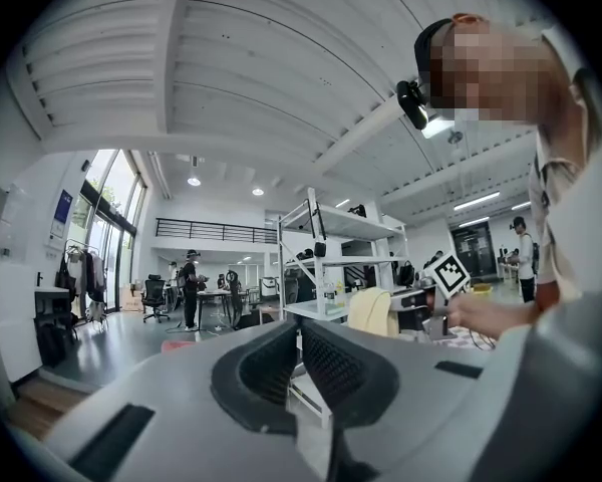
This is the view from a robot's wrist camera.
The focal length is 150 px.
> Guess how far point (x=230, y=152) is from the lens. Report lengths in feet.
5
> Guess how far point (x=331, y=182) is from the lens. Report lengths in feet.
7
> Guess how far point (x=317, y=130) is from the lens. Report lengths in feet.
5
